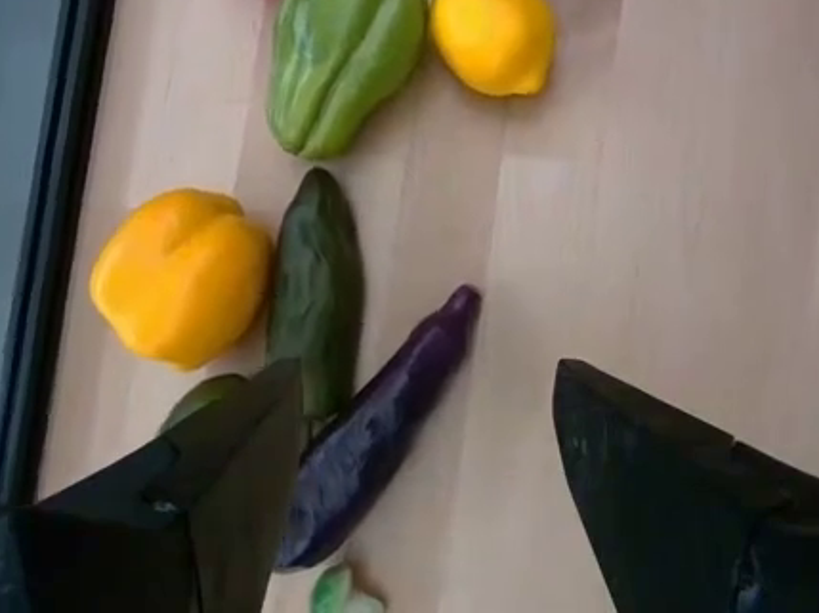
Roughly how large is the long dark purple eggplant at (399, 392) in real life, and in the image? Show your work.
Real size ≈ 15.8 cm
Edge pixels: (277, 568), (473, 288)
Size in the image = √((473 − 277)² + (568 − 288)²) = 342 px
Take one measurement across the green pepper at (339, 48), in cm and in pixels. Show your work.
Real size ≈ 6.7 cm
Edge pixels: (276, 27), (410, 72)
Size in the image = √((410 − 276)² + (72 − 27)²) = 141 px
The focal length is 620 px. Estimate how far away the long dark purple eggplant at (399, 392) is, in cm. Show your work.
Depth = focal length × real size ÷ size in the image = 620 × 15.8 ÷ 342 = 28.6 cm
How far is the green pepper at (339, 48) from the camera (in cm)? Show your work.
Depth = focal length × real size ÷ size in the image = 620 × 6.7 ÷ 141 = 29.5 cm
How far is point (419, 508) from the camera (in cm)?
30.5
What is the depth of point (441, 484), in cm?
30.3
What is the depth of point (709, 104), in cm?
28.5
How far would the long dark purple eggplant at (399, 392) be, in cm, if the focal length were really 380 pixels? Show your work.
Depth = focal length × real size ÷ size in the image = 380 × 15.8 ÷ 342 = 17.6 cm
